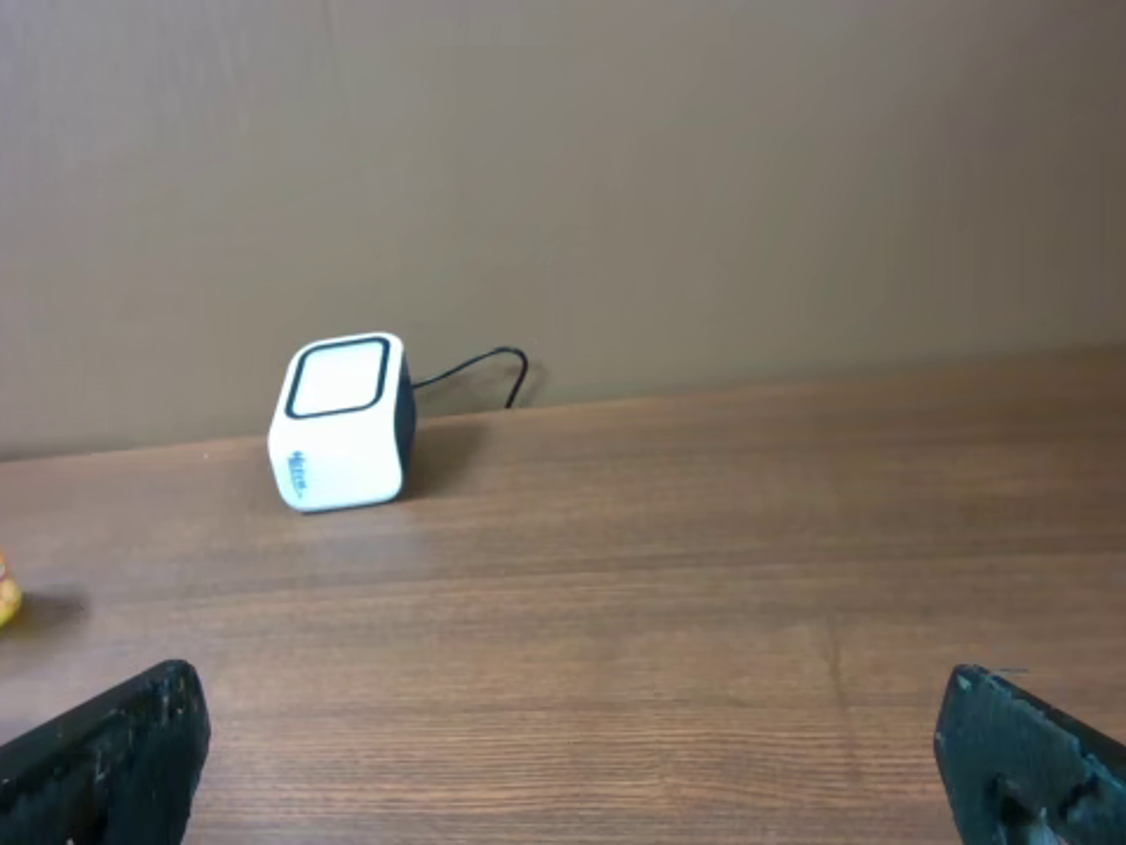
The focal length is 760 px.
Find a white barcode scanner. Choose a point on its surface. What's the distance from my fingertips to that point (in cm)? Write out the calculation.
Where the fingertips would meet: at (570, 699), depth ≈ 9.5 cm
White barcode scanner: at (348, 411), depth ≈ 52.3 cm
Ahead = object depth - fingertip depth = 52.3 - 9.5 = 42.8 cm
Right of the fingertips ≈ -15.4 cm
Down from the fingertips ≈ -4.0 cm
Straight-line distance = √(ahead² + right² + down²) = √(42.8² + (-15.4)² + (-4.0)²) = 45.7 cm
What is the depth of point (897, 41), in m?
0.516
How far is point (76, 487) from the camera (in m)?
0.638
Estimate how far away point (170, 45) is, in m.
0.561
